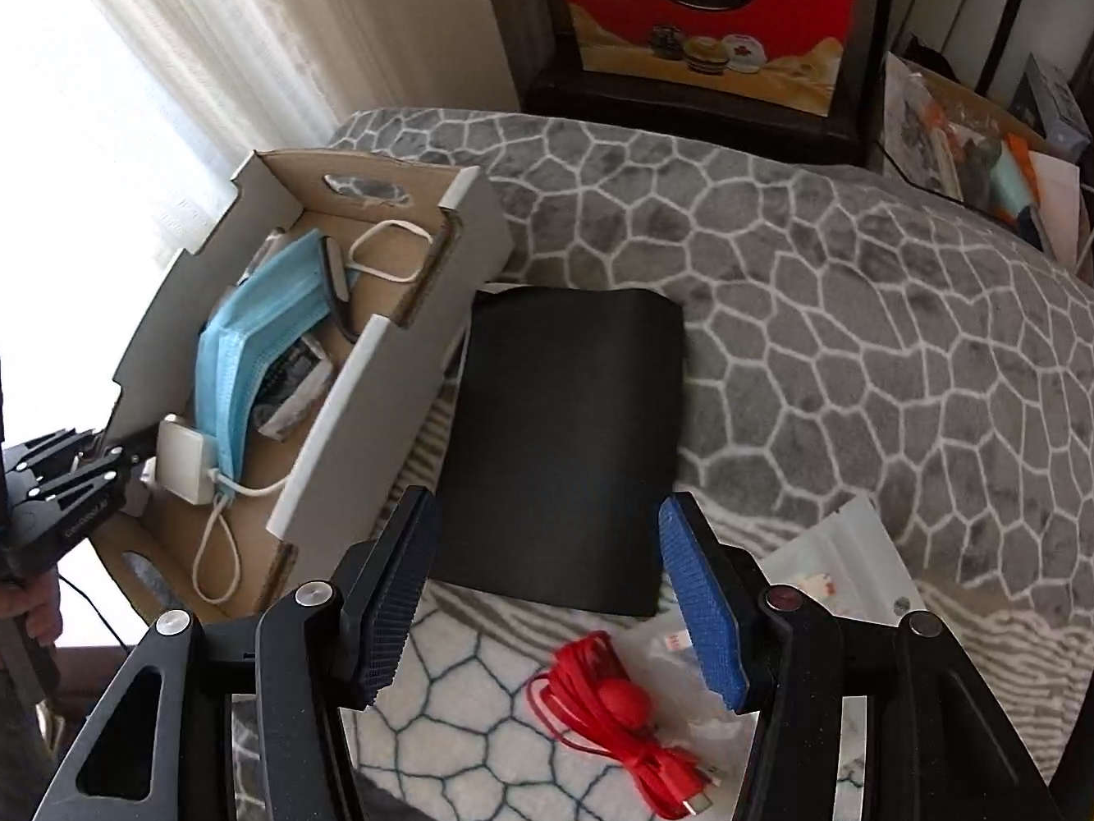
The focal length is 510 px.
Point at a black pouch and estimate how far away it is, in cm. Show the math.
Position in the image: (558, 474)
Opposite edges: (453, 428), (675, 458)
Span in the image = sqrt((675 - 453)^2 + (458 - 428)^2) = 224 px
Physical span ≈ 10.0 cm
Depth = focal length * physical span / span in the image = 510 * 10.0 / 224 = 22.8 cm
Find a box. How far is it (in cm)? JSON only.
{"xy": [726, 0], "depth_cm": 41.5}
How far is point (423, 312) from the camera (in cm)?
20.5
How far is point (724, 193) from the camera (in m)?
0.25
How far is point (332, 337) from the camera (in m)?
0.26
